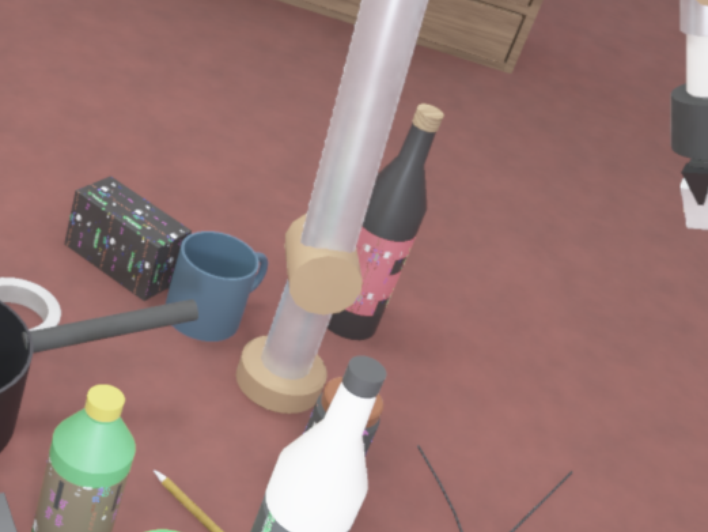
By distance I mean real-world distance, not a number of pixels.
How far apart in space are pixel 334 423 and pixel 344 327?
511 mm

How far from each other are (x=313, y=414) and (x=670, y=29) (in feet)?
6.534

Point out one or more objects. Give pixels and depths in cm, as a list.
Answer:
- box (125, 237): 131.8 cm

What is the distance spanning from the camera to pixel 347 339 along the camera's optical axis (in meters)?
1.404

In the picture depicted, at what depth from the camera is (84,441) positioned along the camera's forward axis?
94.0cm

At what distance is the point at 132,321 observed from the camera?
113.0 cm

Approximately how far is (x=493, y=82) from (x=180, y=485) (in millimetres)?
1280

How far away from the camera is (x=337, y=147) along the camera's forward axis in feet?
3.606

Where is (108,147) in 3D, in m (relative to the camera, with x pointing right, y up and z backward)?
(-0.339, 0.163, -1.584)

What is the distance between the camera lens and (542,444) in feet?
4.462

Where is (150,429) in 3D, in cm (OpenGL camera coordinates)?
(-20.9, -16.7, -117.6)

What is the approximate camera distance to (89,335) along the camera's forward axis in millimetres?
1113

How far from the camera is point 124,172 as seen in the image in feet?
5.077

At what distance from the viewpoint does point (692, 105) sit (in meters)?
1.130
